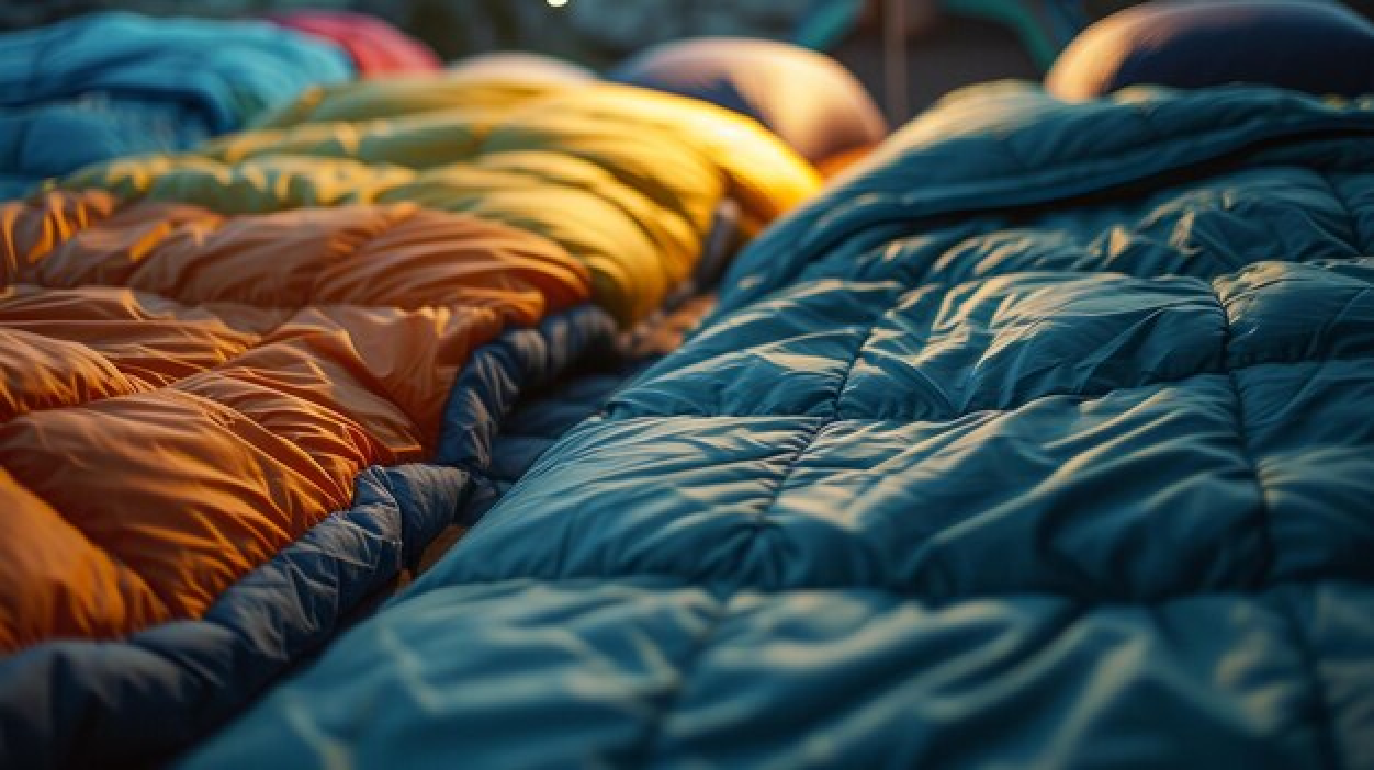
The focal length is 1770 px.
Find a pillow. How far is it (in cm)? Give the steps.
Position in the image: (767, 88)
Endpoints: (633, 58), (885, 123)
Size in pixels = sqrt((885 - 633)^2 + (123 - 58)^2) = 260 px
Real size: about 42.0 cm
Distance from the camera = focal length * real size / size in pixels = 1770 * 42.0 / 260 = 285.9 cm
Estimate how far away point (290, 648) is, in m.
1.458
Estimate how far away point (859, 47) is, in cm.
334.7
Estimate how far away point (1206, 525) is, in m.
1.366
